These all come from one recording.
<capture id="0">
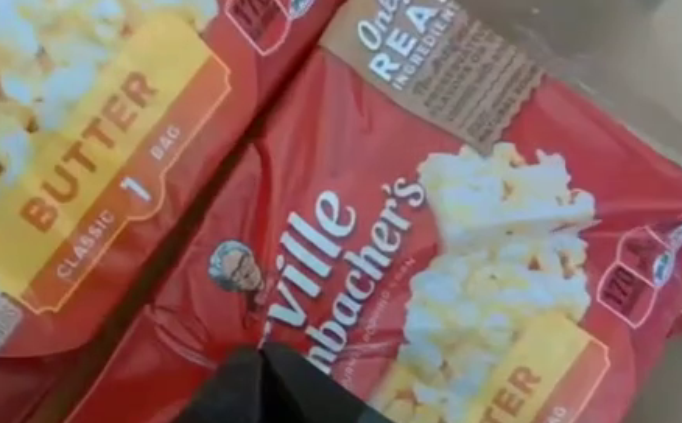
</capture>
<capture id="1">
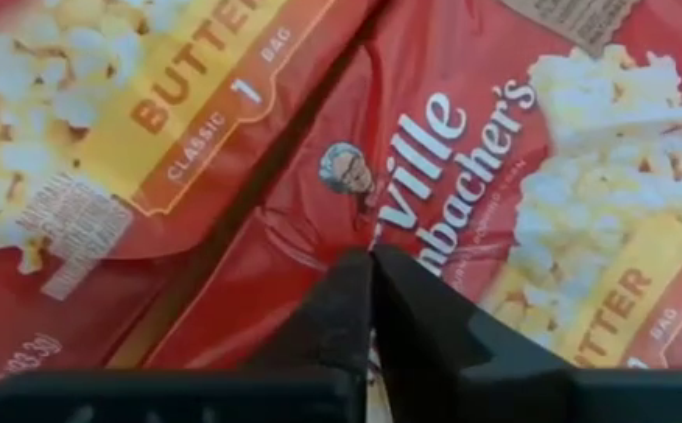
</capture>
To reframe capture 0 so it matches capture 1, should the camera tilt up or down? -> down
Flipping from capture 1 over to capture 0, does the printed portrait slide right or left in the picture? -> left
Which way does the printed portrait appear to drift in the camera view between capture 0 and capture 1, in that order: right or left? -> right
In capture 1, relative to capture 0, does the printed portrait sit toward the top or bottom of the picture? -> top
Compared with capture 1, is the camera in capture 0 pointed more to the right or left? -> right
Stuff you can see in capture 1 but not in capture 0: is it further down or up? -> down
